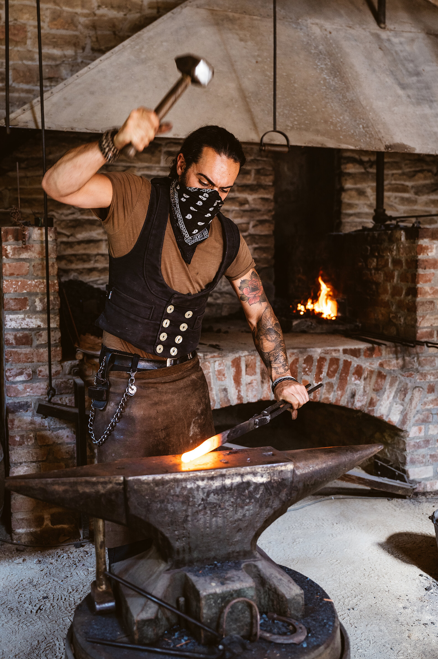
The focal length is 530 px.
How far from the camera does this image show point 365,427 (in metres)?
3.54

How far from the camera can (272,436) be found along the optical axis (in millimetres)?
4188

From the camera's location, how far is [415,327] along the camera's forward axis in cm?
312

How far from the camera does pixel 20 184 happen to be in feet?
11.4

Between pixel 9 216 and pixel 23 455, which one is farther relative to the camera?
pixel 9 216

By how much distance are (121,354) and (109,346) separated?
6 cm

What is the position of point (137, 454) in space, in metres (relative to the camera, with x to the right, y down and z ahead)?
(-0.28, 0.42, 1.79)

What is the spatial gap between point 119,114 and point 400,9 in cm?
206

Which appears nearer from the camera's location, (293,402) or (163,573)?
(163,573)

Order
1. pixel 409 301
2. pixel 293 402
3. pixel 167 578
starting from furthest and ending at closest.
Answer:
pixel 409 301 → pixel 293 402 → pixel 167 578

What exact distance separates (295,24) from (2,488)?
2913 millimetres

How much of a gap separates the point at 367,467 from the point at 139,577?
2602 millimetres

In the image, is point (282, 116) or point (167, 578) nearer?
point (167, 578)

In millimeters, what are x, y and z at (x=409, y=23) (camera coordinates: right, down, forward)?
(1185, -1906, 3299)

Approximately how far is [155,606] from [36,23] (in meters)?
3.68

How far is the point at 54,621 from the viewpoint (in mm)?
2137

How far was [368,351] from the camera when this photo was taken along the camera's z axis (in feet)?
10.1

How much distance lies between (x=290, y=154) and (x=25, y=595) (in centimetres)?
347

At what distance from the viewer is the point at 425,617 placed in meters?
2.17

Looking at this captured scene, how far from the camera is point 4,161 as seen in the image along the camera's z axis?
3.44m

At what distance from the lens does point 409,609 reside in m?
2.22

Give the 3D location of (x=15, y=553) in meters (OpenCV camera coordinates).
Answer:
(-1.00, 1.10, 2.60)

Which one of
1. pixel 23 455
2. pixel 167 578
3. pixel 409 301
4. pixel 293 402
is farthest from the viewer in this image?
pixel 409 301
